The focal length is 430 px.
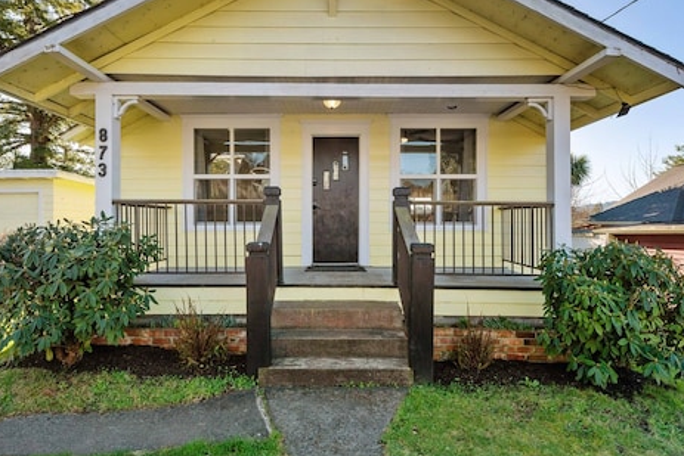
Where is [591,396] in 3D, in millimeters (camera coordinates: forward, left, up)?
(4075, -2242, -1498)

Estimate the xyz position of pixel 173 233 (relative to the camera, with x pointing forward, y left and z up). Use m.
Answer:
(6.52, 2.55, -0.07)

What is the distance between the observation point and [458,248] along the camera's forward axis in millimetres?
6735

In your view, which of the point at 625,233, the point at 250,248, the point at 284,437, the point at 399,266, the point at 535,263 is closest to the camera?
the point at 284,437

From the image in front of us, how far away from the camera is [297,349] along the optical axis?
4400mm

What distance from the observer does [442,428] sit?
3.43 m

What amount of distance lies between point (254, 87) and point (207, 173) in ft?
7.34

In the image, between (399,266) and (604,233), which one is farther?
(604,233)

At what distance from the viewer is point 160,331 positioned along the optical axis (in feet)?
15.5

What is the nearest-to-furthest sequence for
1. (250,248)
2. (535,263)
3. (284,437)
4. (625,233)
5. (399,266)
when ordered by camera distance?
(284,437)
(250,248)
(399,266)
(535,263)
(625,233)

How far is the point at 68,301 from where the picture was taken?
161 inches

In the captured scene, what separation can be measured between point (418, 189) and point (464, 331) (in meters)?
2.52

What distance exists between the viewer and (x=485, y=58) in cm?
491

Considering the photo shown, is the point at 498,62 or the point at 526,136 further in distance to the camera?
the point at 526,136

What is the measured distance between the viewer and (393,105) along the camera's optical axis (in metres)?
6.00

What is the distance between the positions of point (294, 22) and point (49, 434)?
4542 millimetres

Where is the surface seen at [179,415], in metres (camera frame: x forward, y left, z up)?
(3.65, 1.33, -1.52)

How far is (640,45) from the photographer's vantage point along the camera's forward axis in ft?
14.1

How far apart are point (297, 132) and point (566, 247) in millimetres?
3916

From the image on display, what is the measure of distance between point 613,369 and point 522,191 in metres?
2.97

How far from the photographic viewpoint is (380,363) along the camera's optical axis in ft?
13.9

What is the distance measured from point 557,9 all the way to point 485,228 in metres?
3.24

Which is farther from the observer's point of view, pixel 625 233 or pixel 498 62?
pixel 625 233
